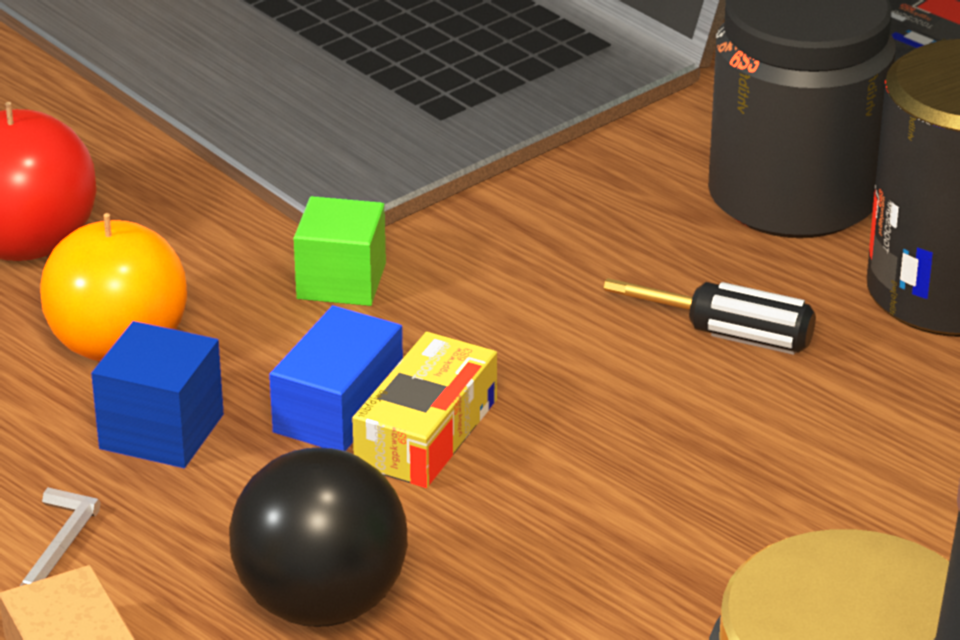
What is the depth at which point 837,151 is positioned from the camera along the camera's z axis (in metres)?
1.214

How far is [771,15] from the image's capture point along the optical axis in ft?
3.953

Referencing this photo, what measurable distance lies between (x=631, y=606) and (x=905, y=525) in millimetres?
120

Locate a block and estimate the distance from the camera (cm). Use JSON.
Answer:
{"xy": [332, 376], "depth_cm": 110.7}

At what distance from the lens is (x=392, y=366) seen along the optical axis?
1139mm

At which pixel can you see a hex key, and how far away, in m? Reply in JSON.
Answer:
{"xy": [67, 532], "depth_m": 1.066}

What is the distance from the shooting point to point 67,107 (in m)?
1.341

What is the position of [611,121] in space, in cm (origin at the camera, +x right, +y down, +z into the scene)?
(6.4, -9.6, 132.6)

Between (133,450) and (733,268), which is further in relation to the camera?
(733,268)

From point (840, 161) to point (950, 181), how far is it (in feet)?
0.300

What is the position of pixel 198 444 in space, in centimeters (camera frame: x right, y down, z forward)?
(-11.5, 5.1, 111.7)

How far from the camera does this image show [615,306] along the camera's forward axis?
1202 millimetres

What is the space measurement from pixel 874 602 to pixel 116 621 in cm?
31.2

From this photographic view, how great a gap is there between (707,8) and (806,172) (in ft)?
0.518

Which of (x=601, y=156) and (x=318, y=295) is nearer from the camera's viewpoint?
(x=318, y=295)

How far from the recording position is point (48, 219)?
1.199 m

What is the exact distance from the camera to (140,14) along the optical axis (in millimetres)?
1393

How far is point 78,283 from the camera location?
1133 mm

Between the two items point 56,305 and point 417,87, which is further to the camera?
point 417,87
